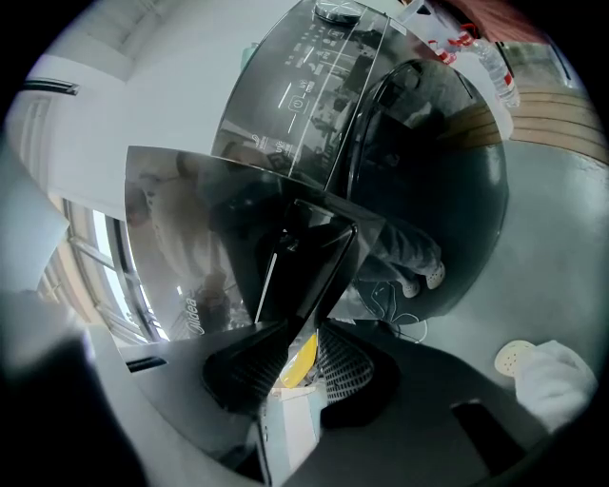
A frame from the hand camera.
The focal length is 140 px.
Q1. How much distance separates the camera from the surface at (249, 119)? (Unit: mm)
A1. Its depth is about 112 millimeters.

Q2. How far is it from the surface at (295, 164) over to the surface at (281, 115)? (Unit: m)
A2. The distance is about 0.05 meters.

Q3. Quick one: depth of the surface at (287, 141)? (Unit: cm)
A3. The surface at (287, 141) sits about 12 centimeters away.

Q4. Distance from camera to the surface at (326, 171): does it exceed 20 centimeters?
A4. no

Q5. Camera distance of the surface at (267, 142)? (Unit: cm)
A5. The depth is 12 centimeters.

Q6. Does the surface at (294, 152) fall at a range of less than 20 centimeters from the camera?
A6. yes

